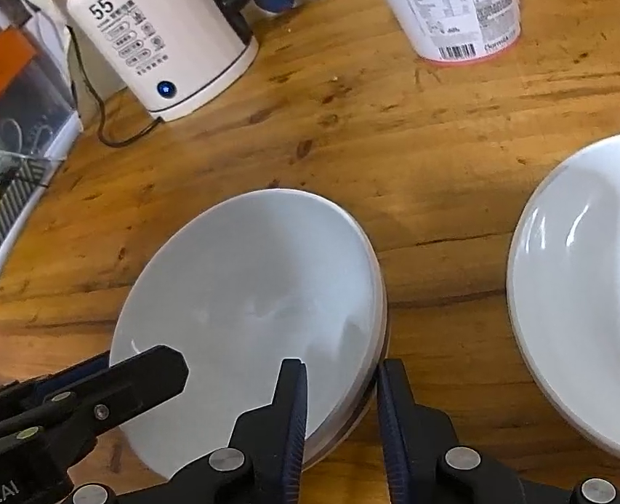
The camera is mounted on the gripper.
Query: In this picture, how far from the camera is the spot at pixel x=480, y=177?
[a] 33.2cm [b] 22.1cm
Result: b
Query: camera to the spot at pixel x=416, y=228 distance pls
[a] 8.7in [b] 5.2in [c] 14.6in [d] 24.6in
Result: a
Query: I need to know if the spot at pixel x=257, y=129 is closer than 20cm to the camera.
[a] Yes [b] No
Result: b
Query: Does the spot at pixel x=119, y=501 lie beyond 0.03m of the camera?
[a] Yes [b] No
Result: a
